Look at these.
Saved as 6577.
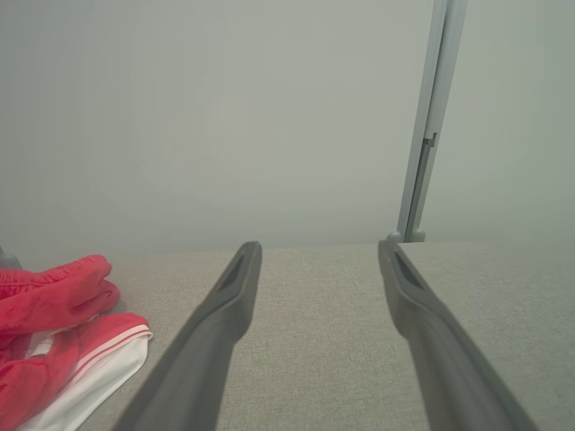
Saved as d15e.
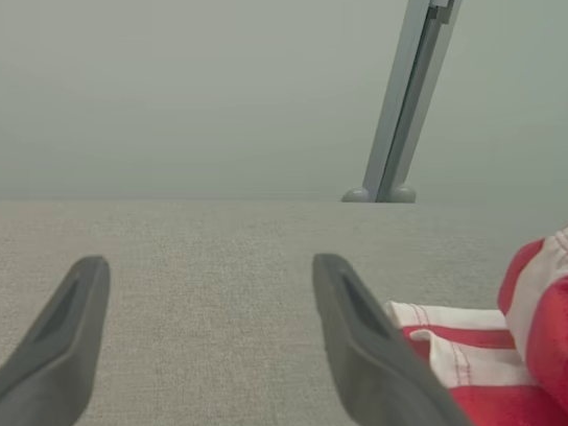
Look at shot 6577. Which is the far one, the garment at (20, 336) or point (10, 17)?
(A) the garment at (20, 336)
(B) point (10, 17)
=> B
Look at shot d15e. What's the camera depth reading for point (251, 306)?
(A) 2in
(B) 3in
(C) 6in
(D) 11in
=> D
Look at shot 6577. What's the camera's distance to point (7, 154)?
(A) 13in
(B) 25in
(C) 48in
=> B
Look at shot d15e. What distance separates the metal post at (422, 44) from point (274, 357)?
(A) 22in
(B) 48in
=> A
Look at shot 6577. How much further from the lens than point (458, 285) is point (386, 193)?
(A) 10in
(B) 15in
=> B
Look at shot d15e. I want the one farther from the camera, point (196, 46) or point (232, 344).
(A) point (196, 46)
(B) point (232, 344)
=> A
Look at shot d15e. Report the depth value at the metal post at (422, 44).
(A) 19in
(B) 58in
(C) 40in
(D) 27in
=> D
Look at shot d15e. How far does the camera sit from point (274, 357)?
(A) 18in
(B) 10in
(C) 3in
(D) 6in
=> B
